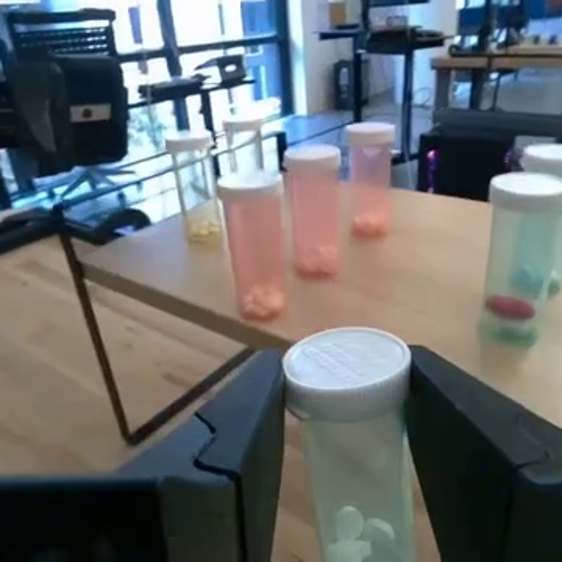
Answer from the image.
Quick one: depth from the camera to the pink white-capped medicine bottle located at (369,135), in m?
0.270 m.
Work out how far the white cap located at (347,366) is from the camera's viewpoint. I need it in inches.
3.8 in.
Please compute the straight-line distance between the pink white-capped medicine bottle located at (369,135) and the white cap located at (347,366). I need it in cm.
19.9 cm.
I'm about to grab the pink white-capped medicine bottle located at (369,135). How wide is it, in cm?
2.2 cm.
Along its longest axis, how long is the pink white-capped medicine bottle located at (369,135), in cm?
6.5 cm.
